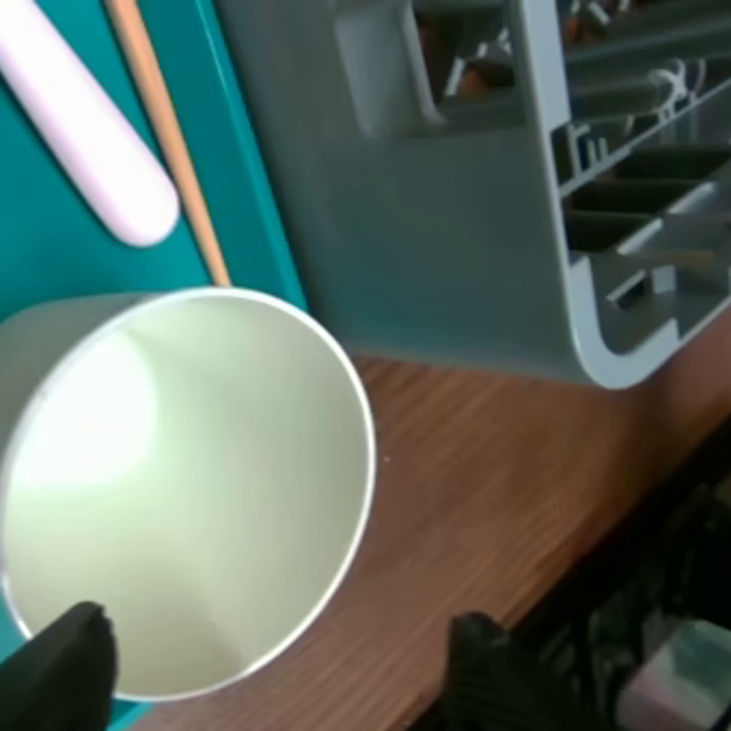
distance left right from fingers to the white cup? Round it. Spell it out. left: three centimetres
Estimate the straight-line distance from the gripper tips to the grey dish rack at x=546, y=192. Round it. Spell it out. ten centimetres
